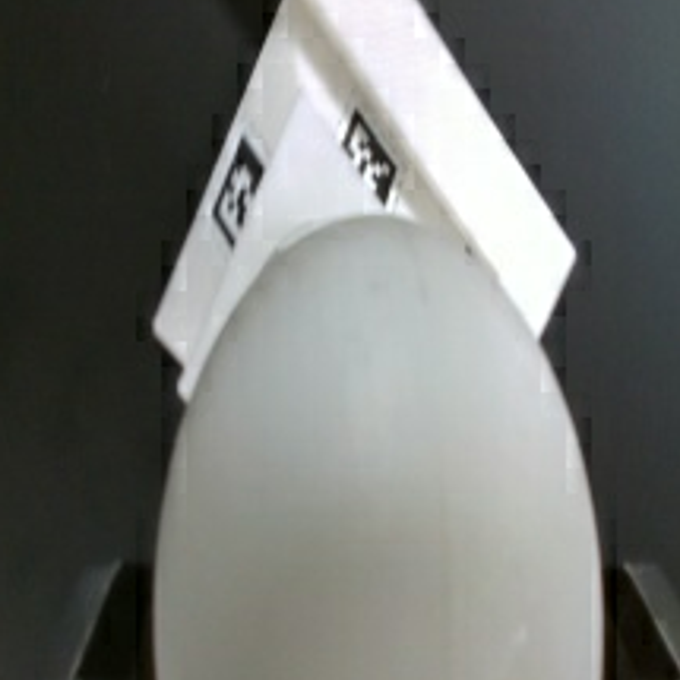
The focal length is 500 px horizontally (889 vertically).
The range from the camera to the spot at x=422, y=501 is 6 centimetres.
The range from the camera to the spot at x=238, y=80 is 19 centimetres.
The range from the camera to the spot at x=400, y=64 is 16 centimetres.
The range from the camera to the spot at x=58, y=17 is 18 centimetres.
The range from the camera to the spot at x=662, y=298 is 22 centimetres.
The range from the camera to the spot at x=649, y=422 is 22 centimetres.
